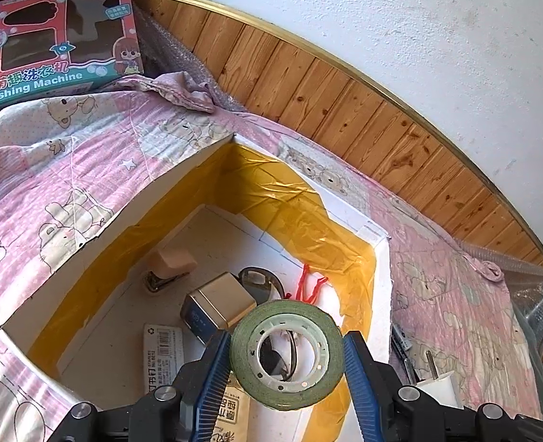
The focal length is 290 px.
The 3D distance between the open box at <375, 301> and point <525, 276> comes to 96.0 cm.
From the camera's viewpoint, the farther of point <206, 266> and the open box at <375, 301> is point <206, 266>.
As for point <403, 293> and point <505, 227>, the farther away is point <505, 227>.
The segment joining point <206, 266> and point <432, 328> has a length of 41.1 cm.
In camera coordinates, point <525, 276> has a depth of 75.7 cm.
Comparing point <398, 407> and point <432, 328>, the smaller distance from the camera belongs to point <398, 407>.
